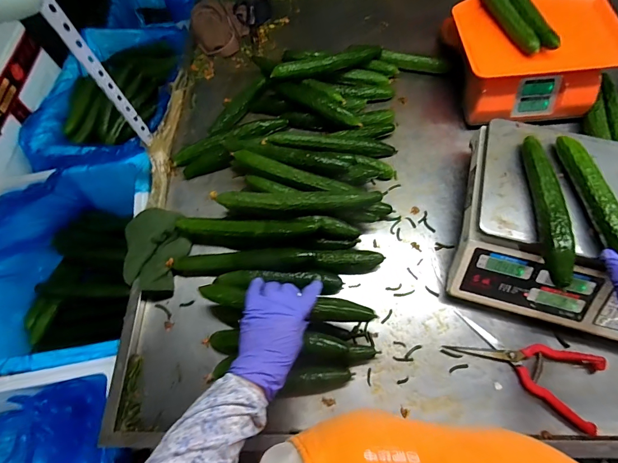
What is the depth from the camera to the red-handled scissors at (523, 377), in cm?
51.0
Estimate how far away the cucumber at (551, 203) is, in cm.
46.7
